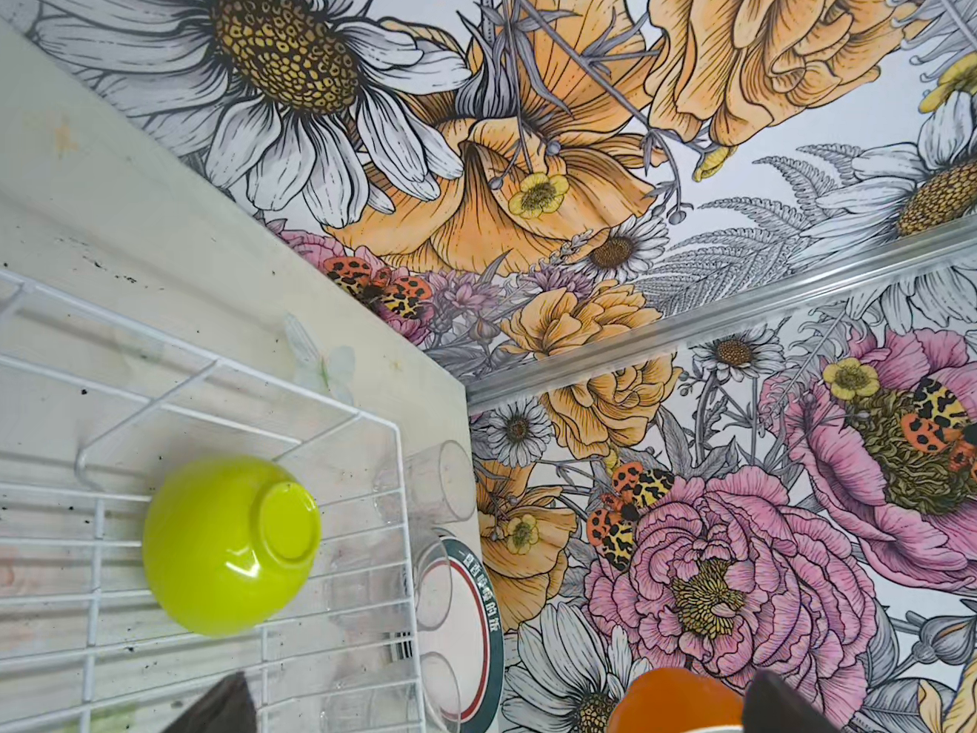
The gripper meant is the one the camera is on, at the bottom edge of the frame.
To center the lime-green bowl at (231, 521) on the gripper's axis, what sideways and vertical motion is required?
15.5 centimetres to the left, 9.3 centimetres down
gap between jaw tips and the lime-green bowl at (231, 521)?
25.3 centimetres
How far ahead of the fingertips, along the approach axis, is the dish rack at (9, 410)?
18.5 centimetres
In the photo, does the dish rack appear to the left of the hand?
Yes
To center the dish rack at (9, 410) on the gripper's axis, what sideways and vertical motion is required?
26.3 centimetres to the left, 2.9 centimetres down
